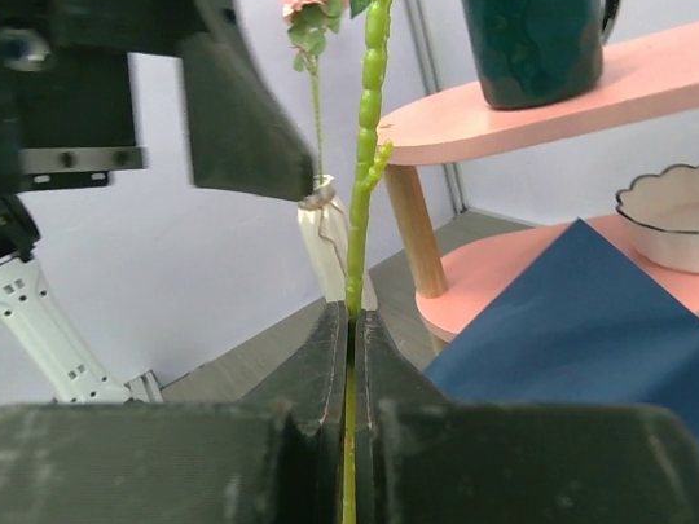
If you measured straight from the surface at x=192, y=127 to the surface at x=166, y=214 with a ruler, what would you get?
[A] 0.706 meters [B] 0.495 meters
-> [A]
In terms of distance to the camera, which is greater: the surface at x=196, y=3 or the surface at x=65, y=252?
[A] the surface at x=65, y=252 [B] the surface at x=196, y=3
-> [A]
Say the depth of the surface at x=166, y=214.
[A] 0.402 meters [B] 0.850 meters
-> [B]
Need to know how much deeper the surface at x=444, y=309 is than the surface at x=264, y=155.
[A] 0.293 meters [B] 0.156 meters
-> [A]
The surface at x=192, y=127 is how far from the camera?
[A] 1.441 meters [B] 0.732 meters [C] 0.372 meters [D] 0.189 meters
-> [D]
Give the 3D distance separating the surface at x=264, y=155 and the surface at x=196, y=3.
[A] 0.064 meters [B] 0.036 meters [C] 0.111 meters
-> [A]
